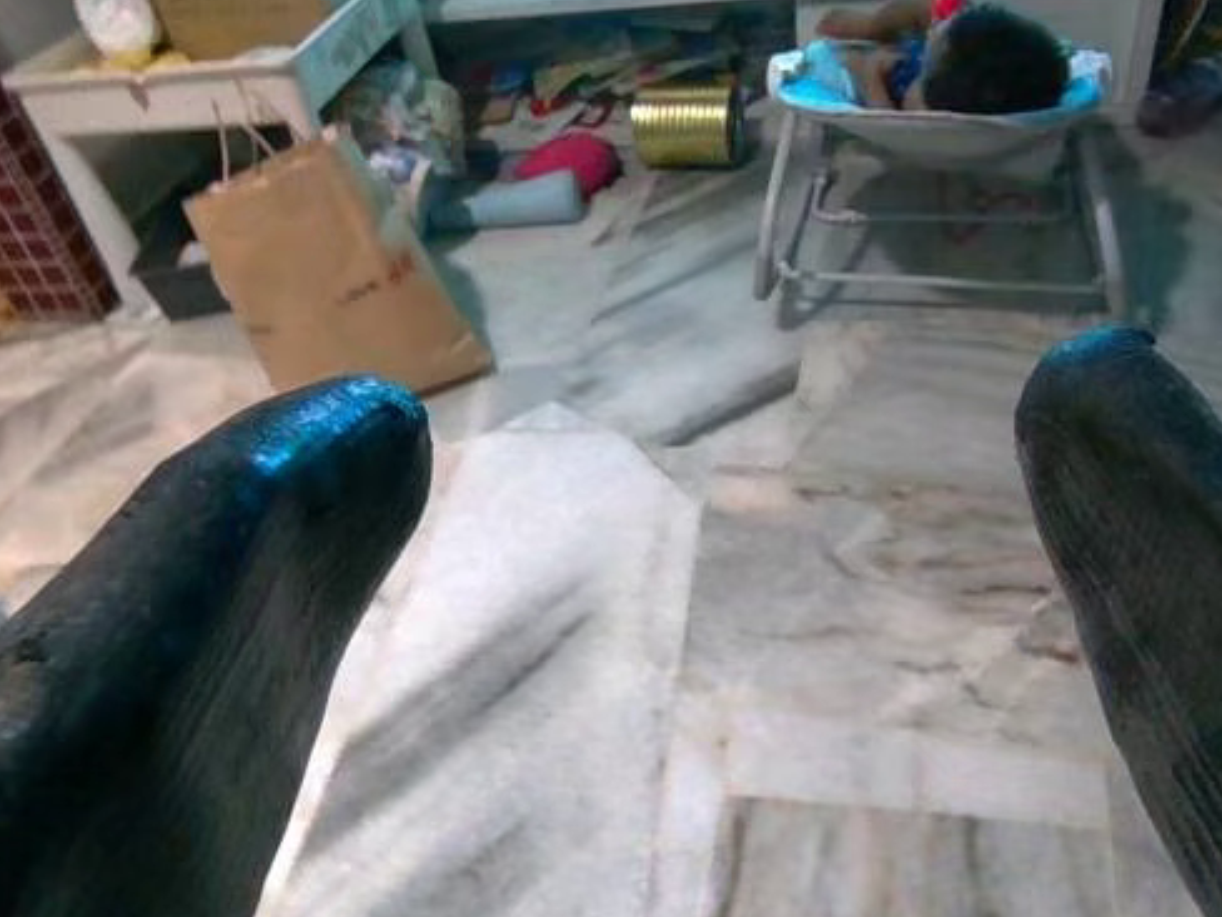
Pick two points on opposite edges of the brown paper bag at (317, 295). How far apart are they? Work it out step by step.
Physical size ≈ 25.3 cm
Endpoints: (248, 334), (417, 241)
Size in pixels = sqrt((417 - 248)^2 + (334 - 241)^2) = 193 px
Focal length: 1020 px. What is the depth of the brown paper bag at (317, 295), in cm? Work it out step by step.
Distance from the camera = focal length * physical size / size in pixels = 1020 * 25.3 / 193 = 133.7 cm
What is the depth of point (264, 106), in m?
1.43
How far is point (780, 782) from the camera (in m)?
0.90
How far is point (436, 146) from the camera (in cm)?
167.8
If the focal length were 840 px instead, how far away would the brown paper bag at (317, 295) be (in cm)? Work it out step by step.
Distance from the camera = focal length * physical size / size in pixels = 840 * 25.3 / 193 = 110.1 cm
